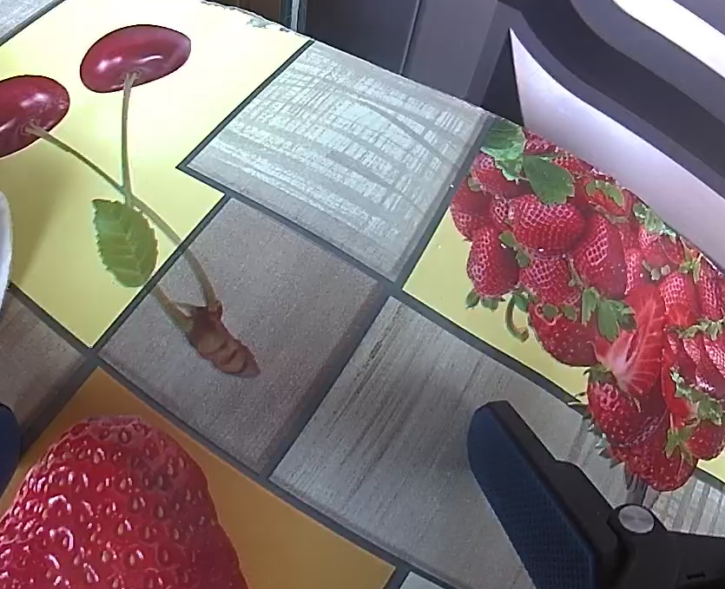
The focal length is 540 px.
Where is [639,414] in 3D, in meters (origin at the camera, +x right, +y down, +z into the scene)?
(0.077, 0.033, 0.130)

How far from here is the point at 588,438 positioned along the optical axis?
0.12 metres

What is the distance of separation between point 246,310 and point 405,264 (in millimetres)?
42

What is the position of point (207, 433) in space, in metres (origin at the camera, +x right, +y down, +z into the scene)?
(-0.032, 0.030, 0.107)

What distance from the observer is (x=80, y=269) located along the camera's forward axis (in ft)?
0.39

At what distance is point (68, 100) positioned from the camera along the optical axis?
14.4 cm

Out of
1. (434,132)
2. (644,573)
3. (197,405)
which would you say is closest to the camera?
(644,573)

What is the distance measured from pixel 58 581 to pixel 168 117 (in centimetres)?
12.9

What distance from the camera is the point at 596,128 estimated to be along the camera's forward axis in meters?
0.39

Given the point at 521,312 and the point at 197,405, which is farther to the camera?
the point at 521,312

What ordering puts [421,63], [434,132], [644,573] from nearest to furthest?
[644,573], [434,132], [421,63]

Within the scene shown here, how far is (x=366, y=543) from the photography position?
0.10 meters

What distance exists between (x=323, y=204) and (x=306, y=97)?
42mm

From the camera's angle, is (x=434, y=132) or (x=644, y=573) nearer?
(x=644, y=573)

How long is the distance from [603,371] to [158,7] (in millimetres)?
195

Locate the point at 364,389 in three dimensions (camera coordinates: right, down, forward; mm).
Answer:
(1, 21, 119)

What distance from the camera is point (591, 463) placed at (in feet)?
0.40

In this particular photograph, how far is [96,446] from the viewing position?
0.10 metres

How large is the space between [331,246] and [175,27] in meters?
0.11

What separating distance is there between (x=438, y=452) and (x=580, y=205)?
0.09 m

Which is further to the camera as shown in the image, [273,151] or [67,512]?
[273,151]

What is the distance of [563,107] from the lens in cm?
39.7

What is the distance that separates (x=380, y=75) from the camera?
6.55 inches
